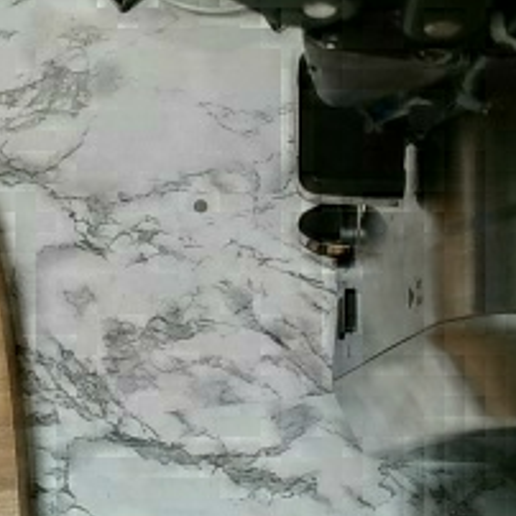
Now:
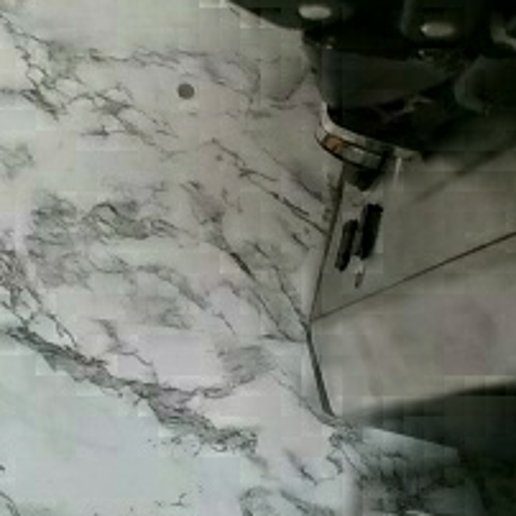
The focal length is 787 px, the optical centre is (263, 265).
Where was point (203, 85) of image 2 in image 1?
[213, 197]
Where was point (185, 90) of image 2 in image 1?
[200, 205]
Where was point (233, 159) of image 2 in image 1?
[251, 252]
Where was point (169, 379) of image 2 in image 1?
[236, 447]
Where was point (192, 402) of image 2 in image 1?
[258, 462]
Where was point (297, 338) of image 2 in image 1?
[333, 390]
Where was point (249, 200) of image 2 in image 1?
[270, 283]
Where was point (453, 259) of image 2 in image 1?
[386, 351]
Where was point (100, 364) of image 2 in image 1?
[179, 446]
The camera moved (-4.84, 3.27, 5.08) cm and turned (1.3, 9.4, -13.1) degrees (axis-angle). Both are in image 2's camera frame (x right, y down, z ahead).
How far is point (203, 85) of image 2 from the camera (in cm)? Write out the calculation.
Same point in image 1: (213, 197)
Lens distortion: small
With the camera's turn undone = (213, 197) rotated by (-1.3, -9.4, 13.1) degrees = (97, 189)
Shift in x = 97 − 203 = -106 px
Pixels from centre = 97 − 263 = -166 px
Depth = (focal length × move right − pixels from centre × move ahead) ÷ shift = (787 × (-4.84) − (-166) × 5.08) ÷ (-106) = (-3809.08 − (-843.28)) ÷ (-106) = -2965.8 ÷ (-106) = 28.0 cm
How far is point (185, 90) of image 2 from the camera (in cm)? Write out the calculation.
Same point in image 1: (200, 205)
Lens distortion: small
With the camera's turn undone = (200, 205) rotated by (-1.3, -9.4, 13.1) degrees = (82, 194)
Shift in y = 194 − 90 = 104 px
Pixels from centre = 194 − 265 = -71 px
Depth = (focal length × move down − pixels from centre × move ahead) ÷ shift = (787 × 3.27 − (-71) × 5.08) ÷ 104 = (2573.49 − (-360.68)) ÷ 104 = 2934.17 ÷ 104 = 28.2 cm
